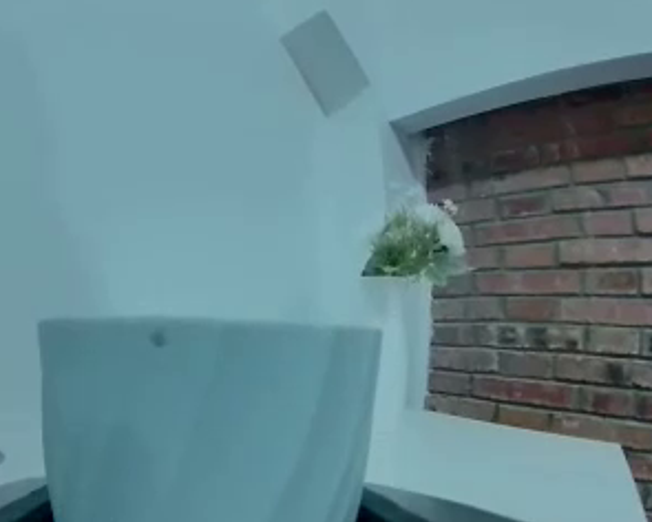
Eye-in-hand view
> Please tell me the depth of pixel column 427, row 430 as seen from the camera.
20.2in
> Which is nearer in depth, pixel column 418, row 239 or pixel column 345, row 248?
pixel column 418, row 239
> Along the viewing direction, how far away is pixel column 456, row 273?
19.9in
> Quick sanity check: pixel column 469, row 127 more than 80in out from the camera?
no
